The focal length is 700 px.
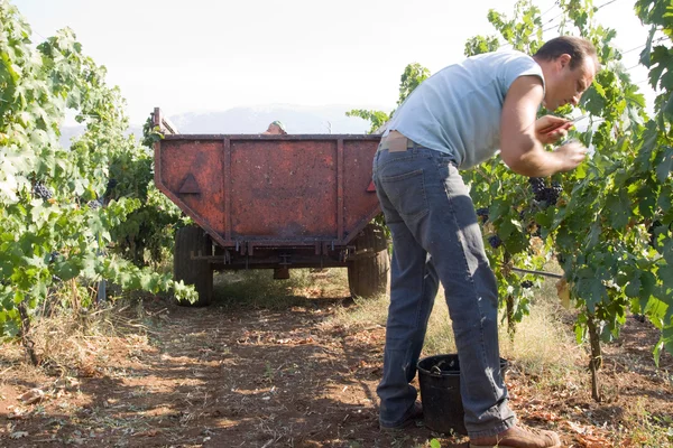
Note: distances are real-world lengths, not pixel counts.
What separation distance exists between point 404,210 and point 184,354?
2.99 meters

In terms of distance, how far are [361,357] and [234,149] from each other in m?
2.86

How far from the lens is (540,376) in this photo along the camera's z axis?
158 inches

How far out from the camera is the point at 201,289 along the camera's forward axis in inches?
291

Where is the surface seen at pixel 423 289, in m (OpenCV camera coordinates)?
(0.39, 0.30, 3.15)

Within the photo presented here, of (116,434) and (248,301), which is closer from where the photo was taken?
(116,434)

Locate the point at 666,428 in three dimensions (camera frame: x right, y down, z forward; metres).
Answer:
(1.47, 0.91, 3.12)

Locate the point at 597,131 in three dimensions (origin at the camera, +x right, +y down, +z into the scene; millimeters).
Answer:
(1256, -446, 3375)

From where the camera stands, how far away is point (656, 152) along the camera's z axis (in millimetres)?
2447

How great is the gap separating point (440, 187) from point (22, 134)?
2.32m

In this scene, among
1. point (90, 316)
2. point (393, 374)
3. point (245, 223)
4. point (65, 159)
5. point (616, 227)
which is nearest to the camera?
point (616, 227)

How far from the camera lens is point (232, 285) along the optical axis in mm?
8914

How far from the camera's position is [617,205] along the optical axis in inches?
105

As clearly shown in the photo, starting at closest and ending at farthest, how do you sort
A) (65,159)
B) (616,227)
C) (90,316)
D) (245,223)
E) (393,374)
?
1. (616,227)
2. (393,374)
3. (65,159)
4. (90,316)
5. (245,223)

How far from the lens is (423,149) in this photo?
2748 millimetres

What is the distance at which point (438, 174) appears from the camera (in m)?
2.71

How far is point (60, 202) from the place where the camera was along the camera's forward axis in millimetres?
4598

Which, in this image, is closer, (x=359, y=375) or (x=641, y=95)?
(x=641, y=95)

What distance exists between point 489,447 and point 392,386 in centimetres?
60

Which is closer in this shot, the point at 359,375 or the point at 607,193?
the point at 607,193

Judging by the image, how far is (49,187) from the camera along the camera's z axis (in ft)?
14.3

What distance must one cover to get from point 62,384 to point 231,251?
11.0 ft

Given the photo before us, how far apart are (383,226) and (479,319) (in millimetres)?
5939
